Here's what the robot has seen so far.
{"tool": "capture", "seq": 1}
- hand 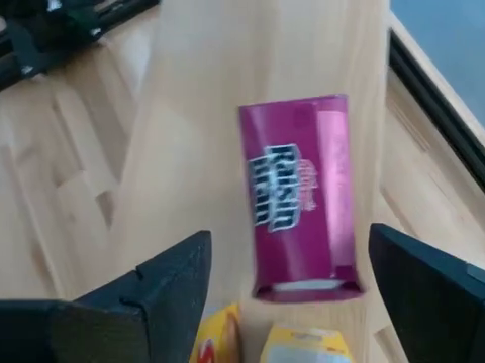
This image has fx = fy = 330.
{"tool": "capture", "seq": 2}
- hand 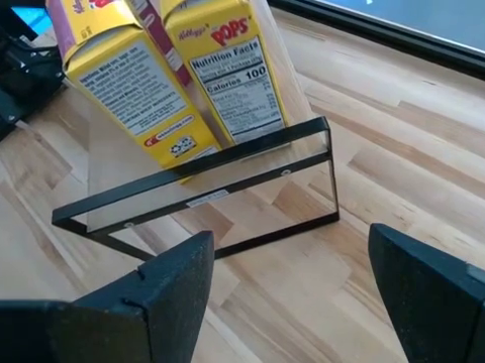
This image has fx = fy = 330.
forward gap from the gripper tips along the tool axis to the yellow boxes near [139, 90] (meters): 0.08
